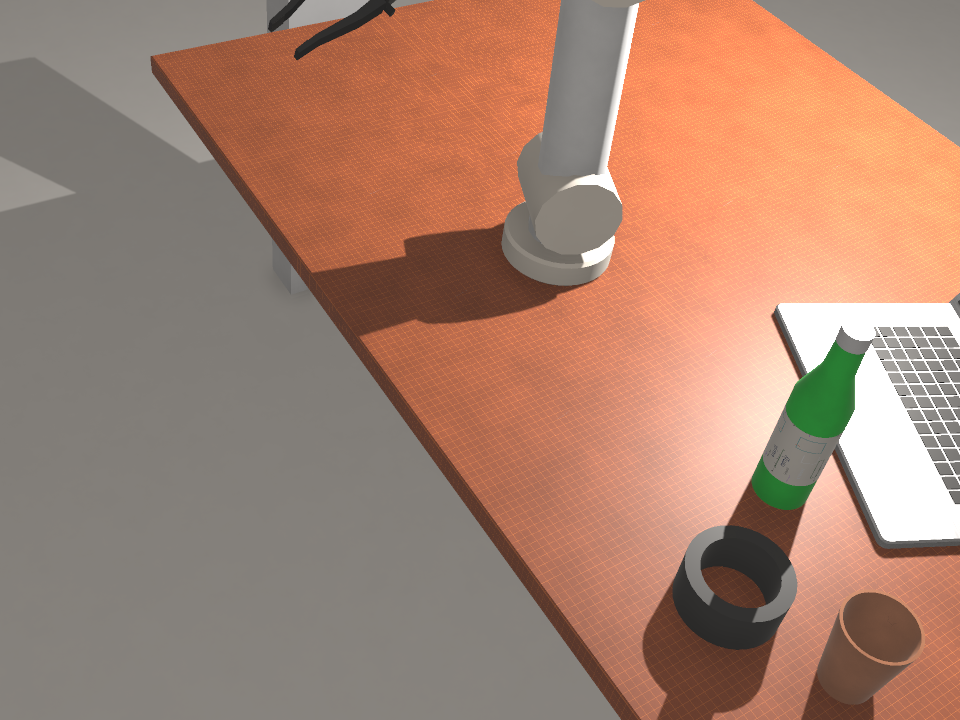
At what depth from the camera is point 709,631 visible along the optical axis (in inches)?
39.70

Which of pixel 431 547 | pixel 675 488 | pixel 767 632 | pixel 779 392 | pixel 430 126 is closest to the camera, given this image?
pixel 767 632

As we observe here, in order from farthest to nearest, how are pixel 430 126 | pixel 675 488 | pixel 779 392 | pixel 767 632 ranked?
pixel 430 126, pixel 779 392, pixel 675 488, pixel 767 632

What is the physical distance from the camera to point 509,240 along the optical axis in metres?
1.341

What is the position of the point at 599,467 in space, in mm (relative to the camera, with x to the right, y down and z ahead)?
(124, 112, 1149)

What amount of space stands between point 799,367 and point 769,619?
1.273ft

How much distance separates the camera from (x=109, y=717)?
1.793 metres

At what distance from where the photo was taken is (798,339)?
130.6cm

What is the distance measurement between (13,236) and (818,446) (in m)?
2.083

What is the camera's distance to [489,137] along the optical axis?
1543mm

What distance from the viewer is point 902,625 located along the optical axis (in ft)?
3.177

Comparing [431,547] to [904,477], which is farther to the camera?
[431,547]

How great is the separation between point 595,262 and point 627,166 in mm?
261

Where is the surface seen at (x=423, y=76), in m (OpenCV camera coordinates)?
(-0.083, -0.418, 1.633)

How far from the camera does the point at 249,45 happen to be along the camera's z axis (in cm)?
163.7

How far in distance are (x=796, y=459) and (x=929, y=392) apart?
0.920 feet

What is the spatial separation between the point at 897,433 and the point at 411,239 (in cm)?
61.0

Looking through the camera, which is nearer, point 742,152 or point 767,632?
point 767,632

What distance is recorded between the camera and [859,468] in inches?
46.22

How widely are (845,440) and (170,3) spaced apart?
2795 millimetres

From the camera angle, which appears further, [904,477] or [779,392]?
[779,392]

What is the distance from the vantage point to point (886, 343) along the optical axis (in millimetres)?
1319

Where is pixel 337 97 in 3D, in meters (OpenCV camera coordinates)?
(-0.202, -0.372, 1.568)
